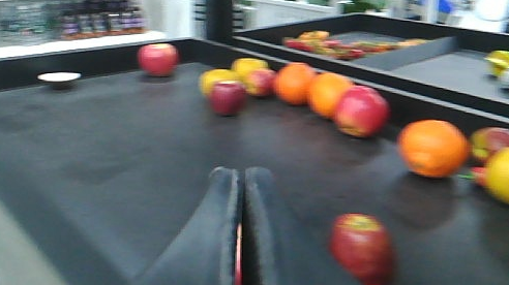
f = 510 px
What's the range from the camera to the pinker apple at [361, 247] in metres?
0.507 metres.
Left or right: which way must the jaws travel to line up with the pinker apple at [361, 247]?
Right.
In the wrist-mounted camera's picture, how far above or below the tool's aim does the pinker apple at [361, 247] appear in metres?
0.267 metres down.
